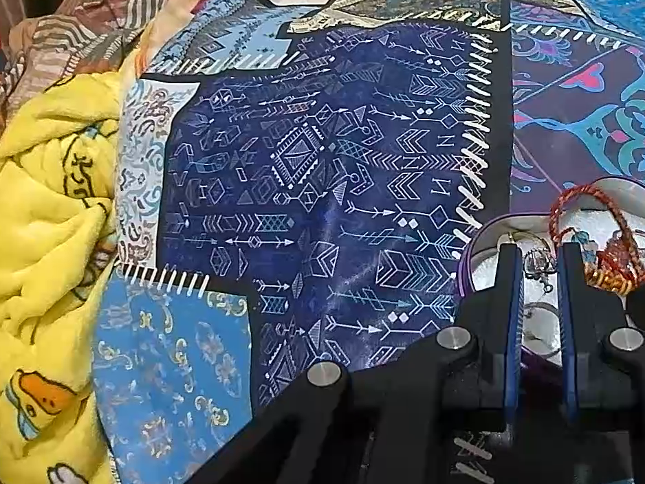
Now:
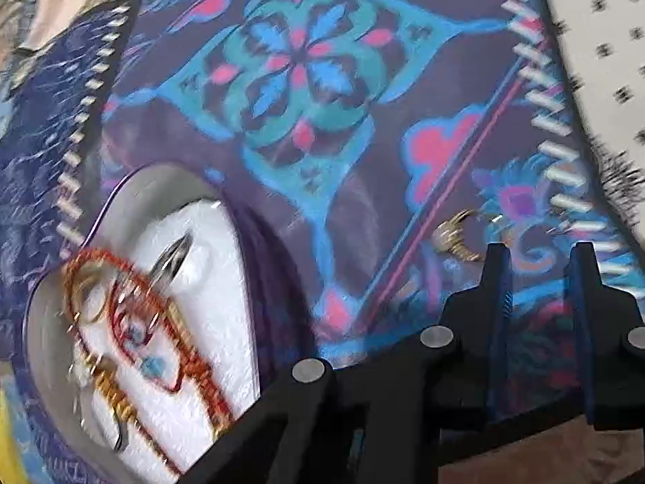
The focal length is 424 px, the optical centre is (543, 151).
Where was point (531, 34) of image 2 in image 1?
out of view
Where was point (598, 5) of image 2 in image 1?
out of view
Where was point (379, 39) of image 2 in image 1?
out of view
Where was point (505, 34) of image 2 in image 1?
out of view
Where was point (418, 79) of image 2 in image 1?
out of view
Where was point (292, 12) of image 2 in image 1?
out of view
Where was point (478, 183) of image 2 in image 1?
out of view
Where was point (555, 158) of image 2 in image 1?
out of view
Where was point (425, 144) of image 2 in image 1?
out of view
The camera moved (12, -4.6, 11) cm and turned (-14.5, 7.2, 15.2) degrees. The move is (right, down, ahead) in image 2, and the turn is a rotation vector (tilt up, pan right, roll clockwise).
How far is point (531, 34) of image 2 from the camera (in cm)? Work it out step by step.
In image 1: out of view, so can't triangulate
Depth ≈ 16.9 cm
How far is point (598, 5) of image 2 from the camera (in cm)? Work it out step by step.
In image 1: out of view, so can't triangulate
Depth ≈ 19.2 cm
